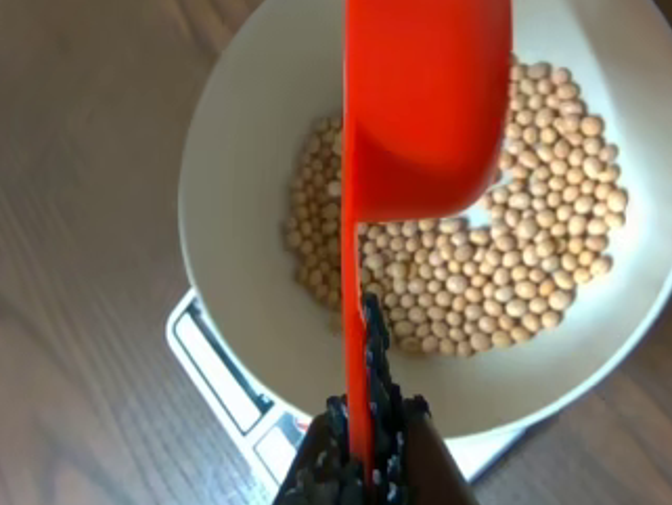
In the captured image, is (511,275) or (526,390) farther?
(511,275)

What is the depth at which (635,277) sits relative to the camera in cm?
20.9

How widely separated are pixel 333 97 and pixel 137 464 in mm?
215

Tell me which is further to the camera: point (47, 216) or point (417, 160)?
point (47, 216)

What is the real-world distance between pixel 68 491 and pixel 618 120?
1.084 ft

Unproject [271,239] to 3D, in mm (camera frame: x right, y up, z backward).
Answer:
(-26, 5, -272)

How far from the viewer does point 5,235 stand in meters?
0.426

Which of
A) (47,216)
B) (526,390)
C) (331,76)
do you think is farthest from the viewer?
(47,216)

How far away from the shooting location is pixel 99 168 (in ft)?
1.315

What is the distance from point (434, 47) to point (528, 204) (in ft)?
0.486

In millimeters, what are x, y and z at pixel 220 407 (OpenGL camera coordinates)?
(-54, -72, -324)

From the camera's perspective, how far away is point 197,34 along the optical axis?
1.265 ft

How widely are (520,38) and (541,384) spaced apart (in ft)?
0.417

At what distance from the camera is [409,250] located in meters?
0.264

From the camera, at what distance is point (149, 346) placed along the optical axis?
366 mm

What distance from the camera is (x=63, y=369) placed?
0.388 m

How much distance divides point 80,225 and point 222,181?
0.591 ft

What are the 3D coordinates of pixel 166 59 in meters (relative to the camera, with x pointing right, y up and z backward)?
(-0.098, 0.112, -0.393)

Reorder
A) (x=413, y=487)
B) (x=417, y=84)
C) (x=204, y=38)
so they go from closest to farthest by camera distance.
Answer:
(x=413, y=487) < (x=417, y=84) < (x=204, y=38)

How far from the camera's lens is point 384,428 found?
8.7 centimetres

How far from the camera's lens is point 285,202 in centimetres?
28.3

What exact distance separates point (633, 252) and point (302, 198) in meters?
0.128

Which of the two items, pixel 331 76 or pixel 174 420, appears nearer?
pixel 331 76
